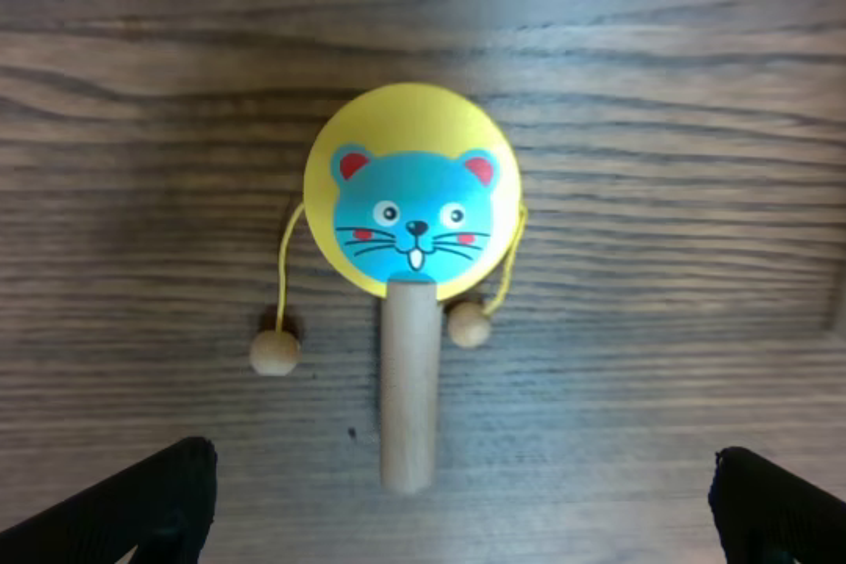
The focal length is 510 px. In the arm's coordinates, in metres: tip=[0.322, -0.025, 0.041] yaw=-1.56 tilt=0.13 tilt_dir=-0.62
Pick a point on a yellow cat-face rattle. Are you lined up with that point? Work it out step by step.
Yellow cat-face rattle: pixel (419, 213)
Going straight down, the gripper lands at: (449, 345)
Offset right in the image ≈ -0.008 m
Offset up in the image ≈ 0.039 m
Image right, in the arm's axes = (cos(yaw), sin(yaw)) = (cos(-1.56), sin(-1.56)) = (0.011, -1.000)
Image up, in the arm's axes = (-sin(yaw), cos(yaw)) = (1.000, 0.011)
Move = offset right · image right + offset up · image up = -0.008 · (0.011, -1.000) + 0.039 · (1.000, 0.011) = (0.039, 0.008) m
New position = tip + move = (0.322, -0.025) + (0.039, 0.008) = (0.361, -0.017) m
Distance to move = √(0.039² + 0.008²) = 0.040 m
Lined up (within 0.02 m)? 0.040 ≥ 0.02, so no
